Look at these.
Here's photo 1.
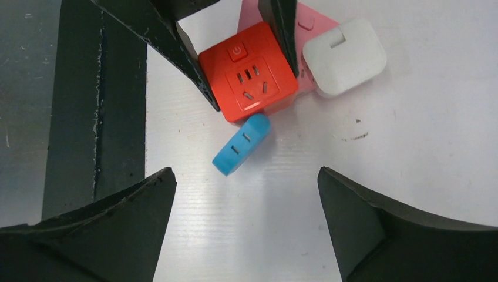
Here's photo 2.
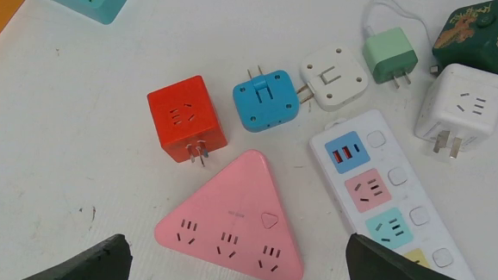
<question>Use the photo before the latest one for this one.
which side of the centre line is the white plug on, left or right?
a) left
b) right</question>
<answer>b) right</answer>
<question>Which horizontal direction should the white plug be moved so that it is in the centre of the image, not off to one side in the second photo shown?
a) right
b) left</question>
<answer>b) left</answer>
